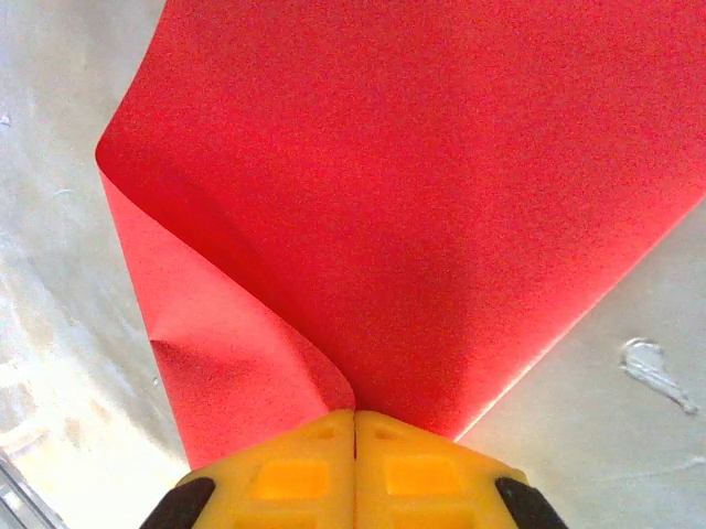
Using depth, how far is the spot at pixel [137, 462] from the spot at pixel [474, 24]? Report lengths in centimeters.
16.4
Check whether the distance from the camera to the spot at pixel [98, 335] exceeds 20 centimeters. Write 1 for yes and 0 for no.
0
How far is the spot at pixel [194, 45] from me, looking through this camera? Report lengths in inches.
3.5
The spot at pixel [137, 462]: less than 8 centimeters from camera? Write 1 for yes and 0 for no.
0
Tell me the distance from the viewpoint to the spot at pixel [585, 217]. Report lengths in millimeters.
62
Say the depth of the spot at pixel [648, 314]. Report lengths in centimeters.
6.1
